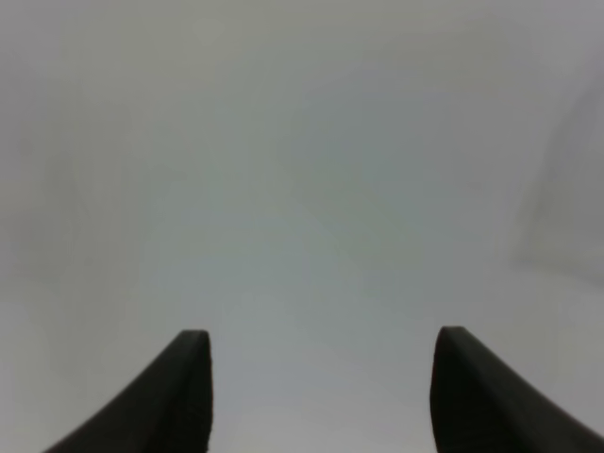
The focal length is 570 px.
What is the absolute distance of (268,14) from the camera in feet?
0.849

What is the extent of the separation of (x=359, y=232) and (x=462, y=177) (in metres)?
0.049

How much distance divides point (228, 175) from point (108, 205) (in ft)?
0.176

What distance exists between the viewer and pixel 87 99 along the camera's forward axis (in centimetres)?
25.7

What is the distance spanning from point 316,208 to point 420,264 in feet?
0.161

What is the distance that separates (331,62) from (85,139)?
113 mm

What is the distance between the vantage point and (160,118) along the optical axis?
10.01 inches

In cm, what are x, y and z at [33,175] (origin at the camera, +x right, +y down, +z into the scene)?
(-11.7, -2.1, 25.3)

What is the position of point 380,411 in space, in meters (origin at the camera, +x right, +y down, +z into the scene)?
(0.032, 0.075, 0.230)

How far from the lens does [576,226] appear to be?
0.236 m

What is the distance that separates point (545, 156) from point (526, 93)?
2.8cm

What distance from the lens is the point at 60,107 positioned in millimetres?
257

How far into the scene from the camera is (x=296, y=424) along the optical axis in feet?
0.757

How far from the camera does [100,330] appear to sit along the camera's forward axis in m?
0.240

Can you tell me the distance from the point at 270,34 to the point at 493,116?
10.3cm

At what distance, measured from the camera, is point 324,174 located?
0.806 feet

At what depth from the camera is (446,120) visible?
0.807 feet

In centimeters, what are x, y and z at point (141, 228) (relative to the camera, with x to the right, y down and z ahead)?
(-6.8, 0.2, 24.6)
